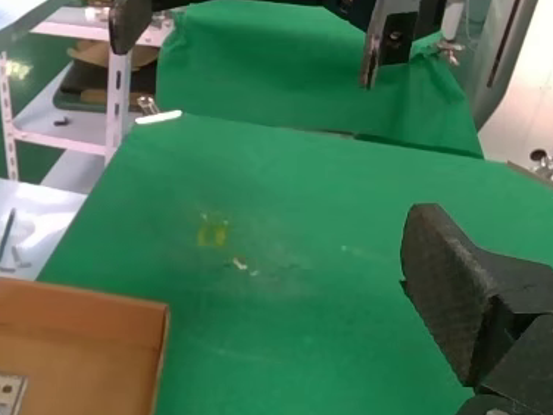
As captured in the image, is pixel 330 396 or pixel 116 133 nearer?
pixel 330 396

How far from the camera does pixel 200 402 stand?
55.9cm

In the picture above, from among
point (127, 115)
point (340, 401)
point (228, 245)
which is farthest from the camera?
point (127, 115)

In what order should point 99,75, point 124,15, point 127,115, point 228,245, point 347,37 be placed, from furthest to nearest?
point 99,75, point 347,37, point 127,115, point 228,245, point 124,15

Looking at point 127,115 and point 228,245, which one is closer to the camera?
point 228,245

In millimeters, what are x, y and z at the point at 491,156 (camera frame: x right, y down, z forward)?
(577, -143, 1899)

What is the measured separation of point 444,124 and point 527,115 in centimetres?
63.6

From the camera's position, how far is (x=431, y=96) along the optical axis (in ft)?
4.709

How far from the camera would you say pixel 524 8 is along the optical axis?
1.814 meters

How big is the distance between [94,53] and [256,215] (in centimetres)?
135.7

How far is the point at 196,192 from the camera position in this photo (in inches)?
31.93

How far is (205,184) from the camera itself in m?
0.826

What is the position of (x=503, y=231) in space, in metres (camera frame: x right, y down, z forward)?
(0.267, 0.028, 0.841)

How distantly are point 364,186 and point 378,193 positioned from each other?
2.1 centimetres

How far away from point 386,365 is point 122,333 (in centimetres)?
24.7

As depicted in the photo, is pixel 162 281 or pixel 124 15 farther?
pixel 162 281

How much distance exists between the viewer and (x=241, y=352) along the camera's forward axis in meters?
0.612

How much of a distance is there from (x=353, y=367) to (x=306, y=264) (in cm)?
14.3

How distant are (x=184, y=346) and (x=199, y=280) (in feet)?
0.304

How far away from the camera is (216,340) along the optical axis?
2.027 ft

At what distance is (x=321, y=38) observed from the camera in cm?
138.1

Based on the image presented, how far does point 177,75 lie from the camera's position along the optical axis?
1.390 meters

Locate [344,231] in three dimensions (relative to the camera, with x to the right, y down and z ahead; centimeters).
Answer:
(7.6, 2.8, 79.1)
